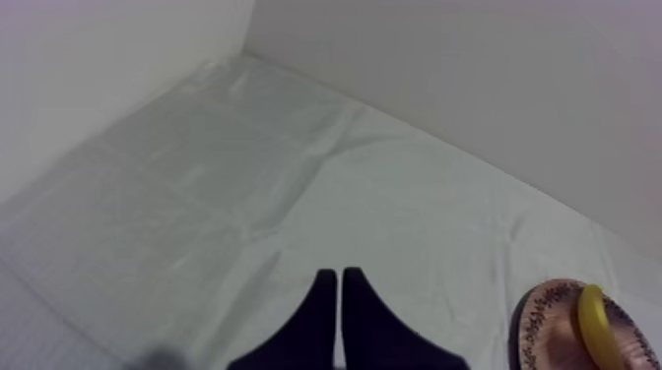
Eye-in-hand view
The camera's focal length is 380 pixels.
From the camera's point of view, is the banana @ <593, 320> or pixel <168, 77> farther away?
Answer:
pixel <168, 77>
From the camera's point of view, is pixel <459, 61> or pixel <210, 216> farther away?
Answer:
pixel <459, 61>
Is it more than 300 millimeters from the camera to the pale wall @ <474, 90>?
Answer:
Yep
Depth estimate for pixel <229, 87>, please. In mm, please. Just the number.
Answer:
588
